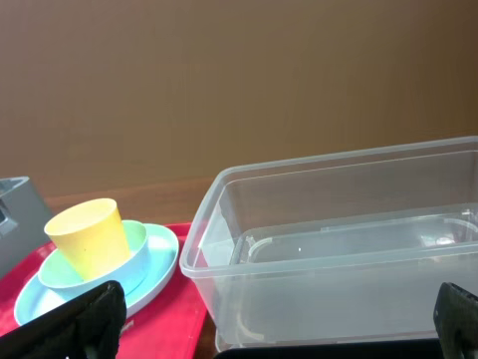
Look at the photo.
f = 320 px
Along the gripper's pointing direction, the red tray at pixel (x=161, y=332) lies ahead of the fingertips by 14.8cm.
Relative to the jaws, the side-to-side position of the bowl at pixel (x=58, y=277) is 24.4cm to the left.
In the left-right direction, the red tray is displaced from the claw by 11.5cm to the left.
The left/right displacement of the yellow cup relative to the tool tip is 20.5cm to the left.
The axial distance from the jaws to the bowl at pixel (x=58, y=277) is 20.0cm.
From the viewpoint of this photo, the yellow cup is 33.5cm away.
